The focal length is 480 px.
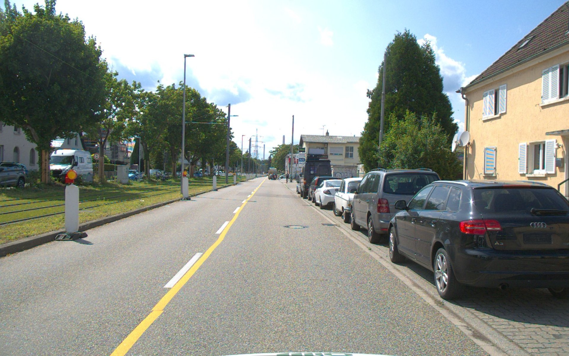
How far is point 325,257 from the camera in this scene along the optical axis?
29.5ft

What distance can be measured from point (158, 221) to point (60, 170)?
23.0 meters

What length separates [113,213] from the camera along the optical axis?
1627cm

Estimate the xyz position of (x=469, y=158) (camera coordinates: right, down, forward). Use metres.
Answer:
(10.42, -0.91, 27.61)

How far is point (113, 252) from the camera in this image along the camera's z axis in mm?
9337

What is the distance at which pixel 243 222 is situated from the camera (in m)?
15.2

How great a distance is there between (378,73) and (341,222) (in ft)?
95.0

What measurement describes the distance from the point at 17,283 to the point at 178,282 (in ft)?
7.36

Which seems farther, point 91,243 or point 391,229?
point 91,243

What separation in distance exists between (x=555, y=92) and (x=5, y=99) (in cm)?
2957

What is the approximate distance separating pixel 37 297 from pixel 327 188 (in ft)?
54.1

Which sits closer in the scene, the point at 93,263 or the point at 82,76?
the point at 93,263

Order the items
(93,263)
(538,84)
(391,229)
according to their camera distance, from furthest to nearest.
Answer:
(538,84) > (391,229) > (93,263)

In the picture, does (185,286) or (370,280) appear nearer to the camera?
(185,286)

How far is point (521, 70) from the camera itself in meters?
21.9

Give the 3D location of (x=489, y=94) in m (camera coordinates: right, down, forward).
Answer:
(10.53, -4.06, 25.21)

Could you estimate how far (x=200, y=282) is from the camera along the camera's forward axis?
6795mm

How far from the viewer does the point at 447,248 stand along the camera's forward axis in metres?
5.64

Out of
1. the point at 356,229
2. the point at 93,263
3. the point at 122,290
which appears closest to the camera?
the point at 122,290

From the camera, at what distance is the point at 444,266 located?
6088 millimetres

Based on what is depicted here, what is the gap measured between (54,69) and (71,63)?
133 centimetres

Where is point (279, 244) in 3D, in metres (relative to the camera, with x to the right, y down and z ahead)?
(-0.22, 1.49, 10.89)

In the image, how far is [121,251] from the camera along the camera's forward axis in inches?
374
